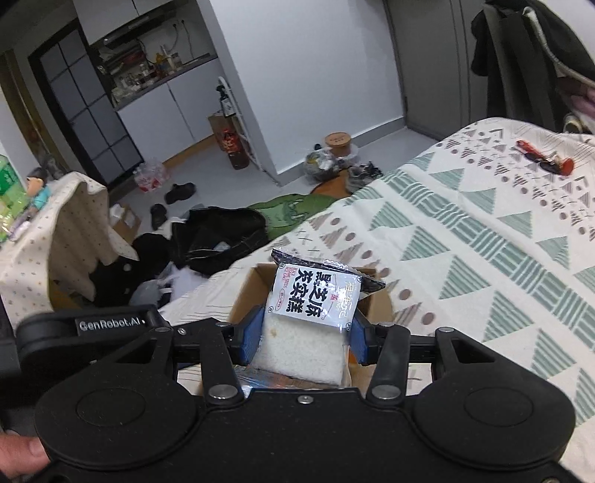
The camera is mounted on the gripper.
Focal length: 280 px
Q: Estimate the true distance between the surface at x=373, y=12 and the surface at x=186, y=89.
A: Roughly 1567 mm.
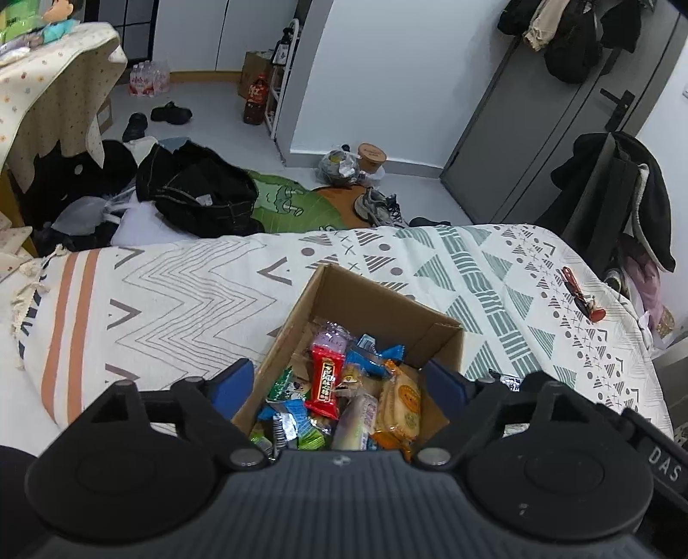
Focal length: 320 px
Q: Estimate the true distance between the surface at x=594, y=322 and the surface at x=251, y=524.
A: Roughly 751 mm.
